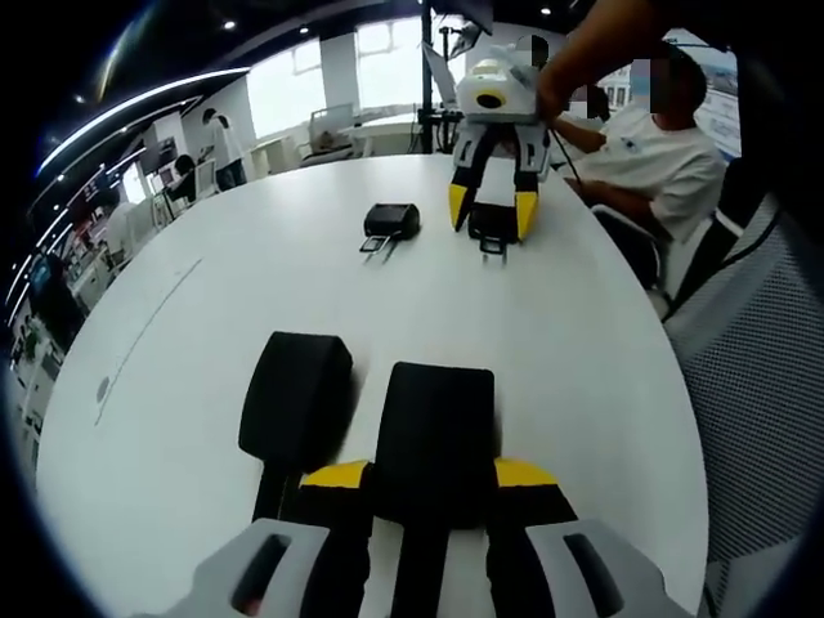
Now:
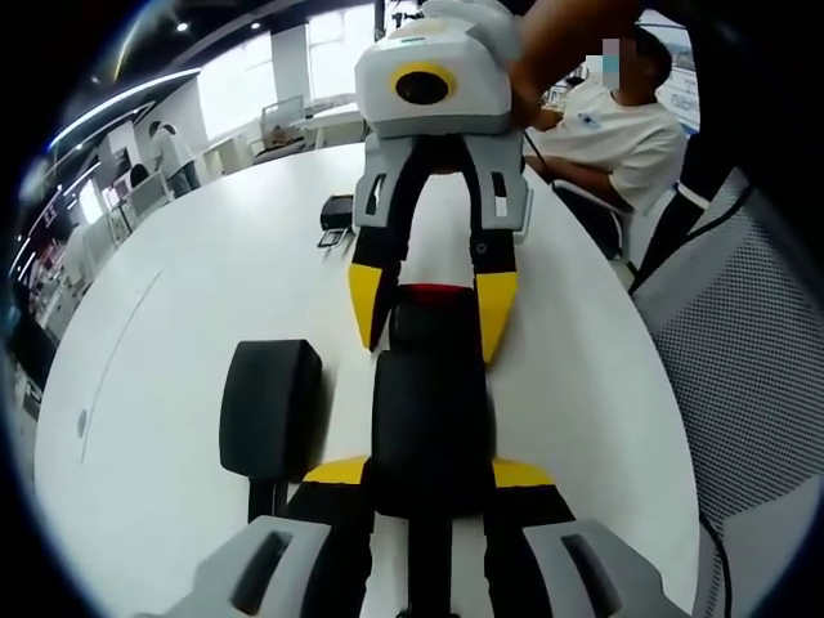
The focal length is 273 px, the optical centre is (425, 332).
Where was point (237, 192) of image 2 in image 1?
[282, 192]
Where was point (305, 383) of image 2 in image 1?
[334, 377]
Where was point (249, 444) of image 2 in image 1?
[268, 430]
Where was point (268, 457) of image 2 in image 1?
[286, 444]
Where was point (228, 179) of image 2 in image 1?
[273, 178]
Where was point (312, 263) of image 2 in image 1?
[352, 266]
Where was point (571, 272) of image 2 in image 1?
[605, 296]
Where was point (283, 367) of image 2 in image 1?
[314, 360]
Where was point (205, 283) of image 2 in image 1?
[245, 275]
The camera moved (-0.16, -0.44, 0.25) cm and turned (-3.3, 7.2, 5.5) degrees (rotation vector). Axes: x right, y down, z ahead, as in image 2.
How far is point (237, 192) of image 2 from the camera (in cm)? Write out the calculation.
Match in image 1: (282, 192)
Lens distortion: too large to triangulate
Estimated depth ≈ 39.3 cm
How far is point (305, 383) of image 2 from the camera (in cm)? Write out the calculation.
Match in image 1: (334, 377)
Lens distortion: too large to triangulate
Estimated depth ≈ 12.9 cm
